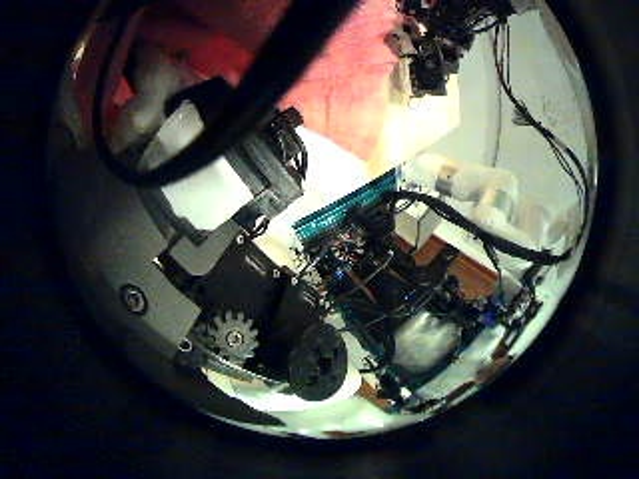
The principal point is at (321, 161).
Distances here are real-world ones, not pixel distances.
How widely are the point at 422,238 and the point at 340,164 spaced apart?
4.354 ft

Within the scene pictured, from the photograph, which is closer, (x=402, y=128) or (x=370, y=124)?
(x=370, y=124)

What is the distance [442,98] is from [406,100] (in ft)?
0.705

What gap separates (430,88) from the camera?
213mm

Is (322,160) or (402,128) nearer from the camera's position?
(322,160)

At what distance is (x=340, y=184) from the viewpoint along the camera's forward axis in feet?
0.943

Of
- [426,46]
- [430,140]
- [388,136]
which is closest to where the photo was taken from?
[426,46]

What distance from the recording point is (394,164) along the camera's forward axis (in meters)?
0.342

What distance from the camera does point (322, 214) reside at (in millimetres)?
345

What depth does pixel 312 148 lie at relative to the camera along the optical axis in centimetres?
24.3

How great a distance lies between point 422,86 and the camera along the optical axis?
0.221 meters

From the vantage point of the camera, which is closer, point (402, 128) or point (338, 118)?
point (338, 118)

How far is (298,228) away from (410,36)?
44.4 cm

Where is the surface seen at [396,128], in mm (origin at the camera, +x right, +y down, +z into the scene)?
(167, -74, 314)

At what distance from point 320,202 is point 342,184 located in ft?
0.179

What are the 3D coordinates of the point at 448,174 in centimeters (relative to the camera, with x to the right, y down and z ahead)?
(30.1, 3.1, 29.2)

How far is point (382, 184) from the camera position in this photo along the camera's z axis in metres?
0.404

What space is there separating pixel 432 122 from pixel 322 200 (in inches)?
15.37

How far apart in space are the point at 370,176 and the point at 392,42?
28.1 centimetres

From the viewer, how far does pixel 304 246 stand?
0.353m

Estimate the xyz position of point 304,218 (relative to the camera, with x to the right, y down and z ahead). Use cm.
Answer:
(-3.9, 12.9, 33.0)

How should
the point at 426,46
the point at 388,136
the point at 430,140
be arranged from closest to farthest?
1. the point at 426,46
2. the point at 388,136
3. the point at 430,140

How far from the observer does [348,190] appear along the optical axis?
0.985 ft
